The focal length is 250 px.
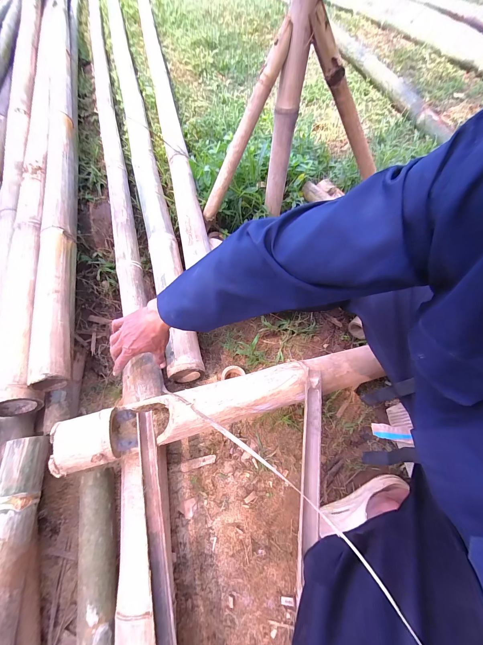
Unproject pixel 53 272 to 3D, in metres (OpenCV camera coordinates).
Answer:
(-0.413, -0.110, 0.544)

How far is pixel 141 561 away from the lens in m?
0.405

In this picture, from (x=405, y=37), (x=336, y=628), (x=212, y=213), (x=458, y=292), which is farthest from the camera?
(x=405, y=37)

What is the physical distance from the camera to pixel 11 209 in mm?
701

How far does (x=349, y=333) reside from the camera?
75.5 centimetres

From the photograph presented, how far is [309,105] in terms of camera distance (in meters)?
1.152

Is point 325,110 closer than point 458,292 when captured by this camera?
No

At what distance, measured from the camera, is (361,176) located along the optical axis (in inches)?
32.98

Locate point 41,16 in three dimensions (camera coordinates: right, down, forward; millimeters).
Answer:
(-1059, -1624, 1317)

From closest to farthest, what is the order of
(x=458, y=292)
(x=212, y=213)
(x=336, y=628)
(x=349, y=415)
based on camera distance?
(x=458, y=292) → (x=336, y=628) → (x=349, y=415) → (x=212, y=213)

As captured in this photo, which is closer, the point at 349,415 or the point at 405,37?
the point at 349,415

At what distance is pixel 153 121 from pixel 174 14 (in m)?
1.212

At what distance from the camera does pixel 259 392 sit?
518 mm

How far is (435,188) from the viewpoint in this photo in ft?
0.573

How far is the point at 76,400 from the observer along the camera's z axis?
1.796ft

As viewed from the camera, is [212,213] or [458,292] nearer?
[458,292]

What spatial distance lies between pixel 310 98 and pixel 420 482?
1.527 m

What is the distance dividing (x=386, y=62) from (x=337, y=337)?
5.024 feet

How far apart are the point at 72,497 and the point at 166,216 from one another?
29.13 inches

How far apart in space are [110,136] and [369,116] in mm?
1102

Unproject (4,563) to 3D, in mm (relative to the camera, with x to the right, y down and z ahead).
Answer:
(-349, 355, 365)

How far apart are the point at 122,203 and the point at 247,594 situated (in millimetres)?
987

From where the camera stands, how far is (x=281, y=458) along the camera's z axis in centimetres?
58.1
